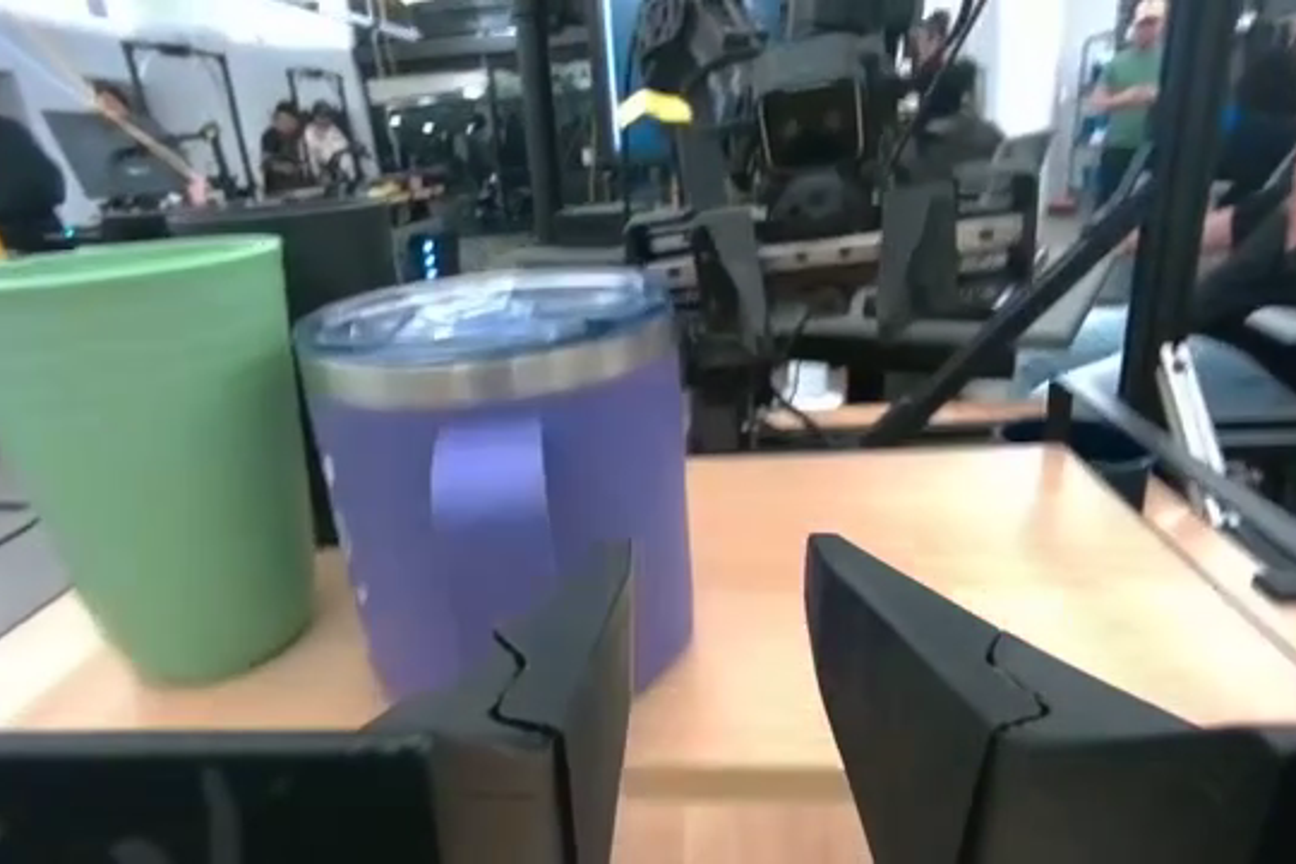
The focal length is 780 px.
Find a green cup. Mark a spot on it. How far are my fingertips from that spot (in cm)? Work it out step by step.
Where the fingertips would meet: pixel (724, 574), depth ≈ 11.0 cm
Green cup: pixel (114, 344), depth ≈ 18.6 cm
Ahead = object depth − fingertip depth = 18.6 − 11.0 = 7.6 cm
Right of the fingertips ≈ -14.1 cm
Down from the fingertips ≈ -4.2 cm
Total distance = √(ahead² + right² + down²) = √(7.6² + (-14.1)² + (-4.2)²) = 16.6 cm
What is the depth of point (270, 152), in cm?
488.4
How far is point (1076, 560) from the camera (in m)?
0.264
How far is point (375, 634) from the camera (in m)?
0.206
